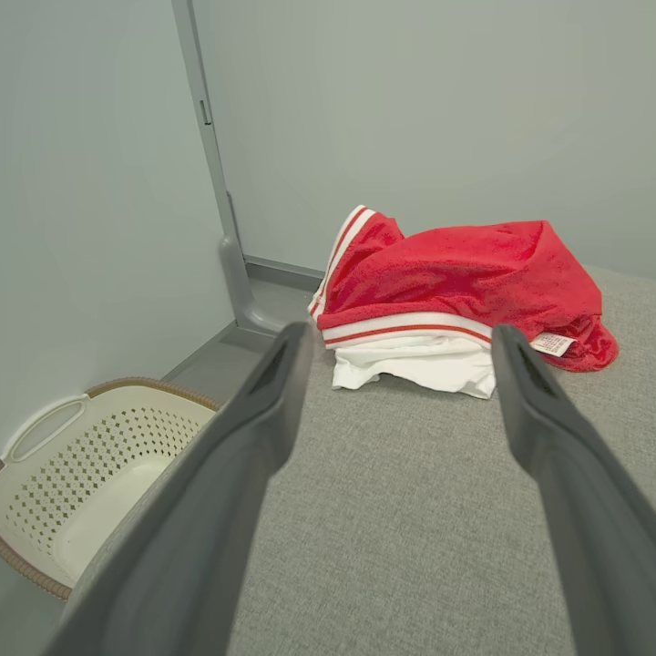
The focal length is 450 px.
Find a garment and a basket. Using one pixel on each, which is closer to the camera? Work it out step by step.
Garment: at (415, 294), depth ≈ 34.0 cm
Basket: at (92, 449), depth ≈ 60.3 cm
Compare the depths: 34.0 < 60.3
Closer: garment
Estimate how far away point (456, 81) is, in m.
0.720
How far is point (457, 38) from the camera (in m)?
0.684
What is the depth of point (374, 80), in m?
0.766
